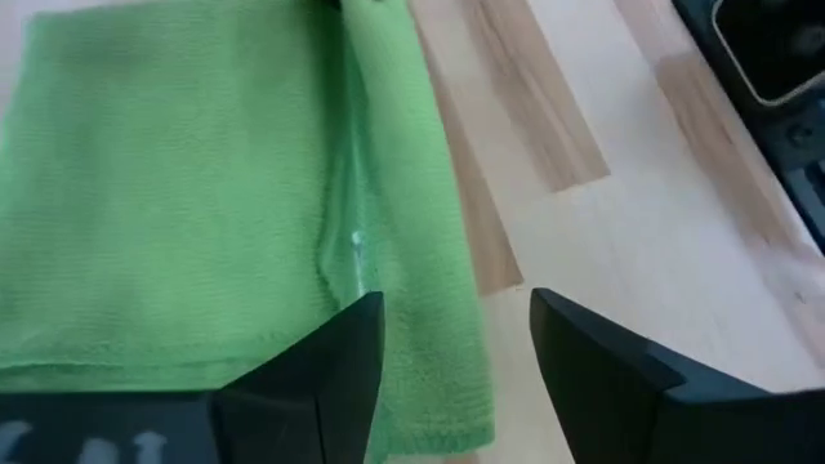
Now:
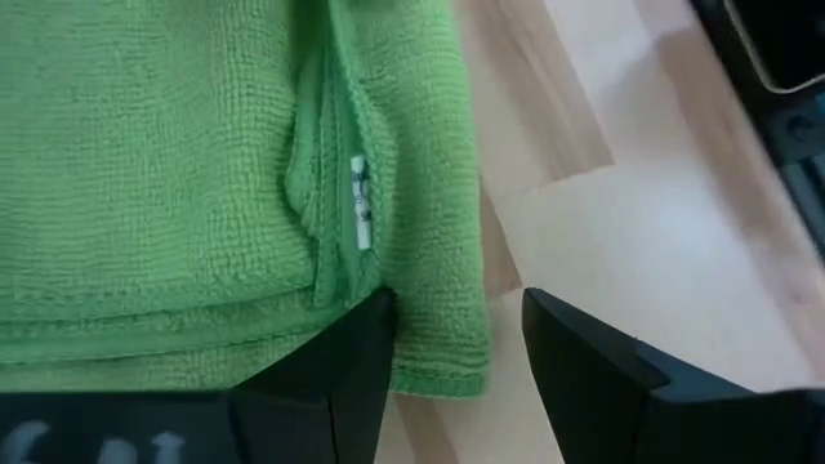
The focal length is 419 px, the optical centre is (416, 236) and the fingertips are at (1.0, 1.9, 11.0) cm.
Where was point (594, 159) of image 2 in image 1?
[592, 171]
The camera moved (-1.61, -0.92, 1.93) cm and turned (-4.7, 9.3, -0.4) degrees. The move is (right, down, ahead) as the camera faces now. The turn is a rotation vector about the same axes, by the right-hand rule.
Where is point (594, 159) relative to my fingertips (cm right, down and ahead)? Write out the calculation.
In image 1: (592, 171)
Lens distortion: small
With the camera's turn undone = (592, 171) rotated by (4.7, -9.3, 0.4) degrees = (519, 141)
Parallax in x = 519 - 594 = -75 px
Pixels from centre = 519 - 416 = 103 px
Depth = (focal length * move right - pixels from centre * move ahead) / parallax = (419 * (-1.61) - 103 * 1.93) / (-75) = (-674.59 - 198.79) / (-75) = -873.38 / (-75) = 11.6 cm
Right of the camera = (x - centre x) * depth / focal length = (594 - 416) * 11.6 / 419 = 4.9 cm
Down from the camera = (y - centre y) * depth / focal length = (159 - 236) * 11.6 / 419 = -2.1 cm
Offset = (right, down, depth) - fingertips = (4.9, -2.1, 11.6) - (1.0, 1.9, 11.0) = (3.9, -4.0, 0.6) cm
Is that point where the fingertips would close? no
